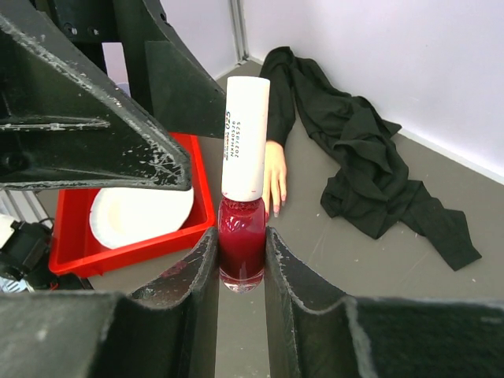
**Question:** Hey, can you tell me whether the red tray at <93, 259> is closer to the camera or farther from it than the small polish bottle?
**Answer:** farther

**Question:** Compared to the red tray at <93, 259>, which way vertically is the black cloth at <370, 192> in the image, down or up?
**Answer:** up

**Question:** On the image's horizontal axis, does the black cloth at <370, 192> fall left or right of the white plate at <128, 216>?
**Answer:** right

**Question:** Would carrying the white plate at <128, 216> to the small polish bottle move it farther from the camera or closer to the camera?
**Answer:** closer

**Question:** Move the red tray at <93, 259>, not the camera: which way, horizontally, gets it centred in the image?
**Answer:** right

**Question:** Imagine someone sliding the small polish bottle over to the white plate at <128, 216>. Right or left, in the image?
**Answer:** left

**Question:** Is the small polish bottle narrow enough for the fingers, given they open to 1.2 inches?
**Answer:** yes

